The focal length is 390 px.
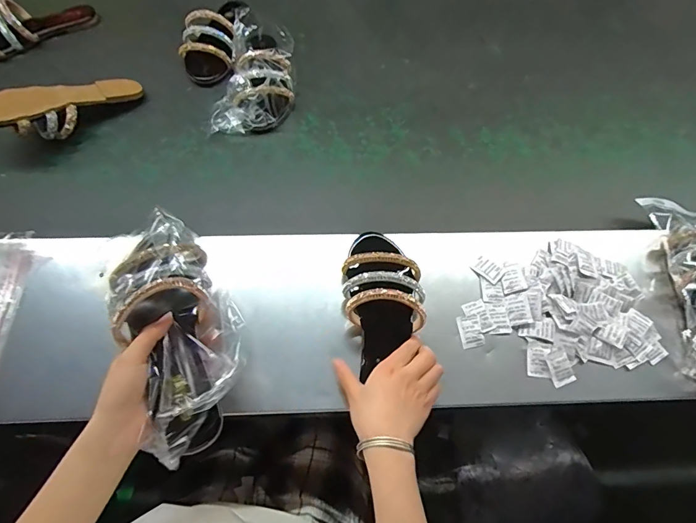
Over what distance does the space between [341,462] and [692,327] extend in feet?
1.636

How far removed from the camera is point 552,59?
79.1cm

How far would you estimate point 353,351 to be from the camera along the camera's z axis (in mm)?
490

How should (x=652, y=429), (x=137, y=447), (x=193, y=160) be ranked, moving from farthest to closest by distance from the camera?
(x=652, y=429) > (x=193, y=160) > (x=137, y=447)

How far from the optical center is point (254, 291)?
0.540m

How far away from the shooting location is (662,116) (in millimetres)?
742

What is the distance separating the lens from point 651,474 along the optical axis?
1132 mm

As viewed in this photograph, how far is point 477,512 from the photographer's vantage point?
3.272 feet

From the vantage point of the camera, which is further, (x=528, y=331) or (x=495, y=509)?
(x=495, y=509)

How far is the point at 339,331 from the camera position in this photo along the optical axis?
1.670 feet

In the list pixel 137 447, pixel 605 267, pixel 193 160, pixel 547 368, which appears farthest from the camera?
pixel 193 160

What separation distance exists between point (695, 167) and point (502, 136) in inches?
14.74

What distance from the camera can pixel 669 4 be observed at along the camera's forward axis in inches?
35.76

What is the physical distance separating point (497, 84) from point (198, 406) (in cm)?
74.8

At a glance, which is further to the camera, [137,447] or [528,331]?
[528,331]

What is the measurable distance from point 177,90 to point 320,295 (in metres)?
0.506

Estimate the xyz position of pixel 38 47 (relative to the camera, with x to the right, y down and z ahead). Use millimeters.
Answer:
(-636, -438, 804)

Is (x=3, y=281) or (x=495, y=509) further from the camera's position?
(x=495, y=509)

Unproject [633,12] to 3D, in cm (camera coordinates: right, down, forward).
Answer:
(64.9, -56.4, 89.2)

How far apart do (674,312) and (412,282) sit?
0.369m

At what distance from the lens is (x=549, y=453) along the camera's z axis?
39.37 inches

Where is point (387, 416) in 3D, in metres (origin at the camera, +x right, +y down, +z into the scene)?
(0.040, 0.155, 0.395)

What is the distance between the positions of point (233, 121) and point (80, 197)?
0.309m
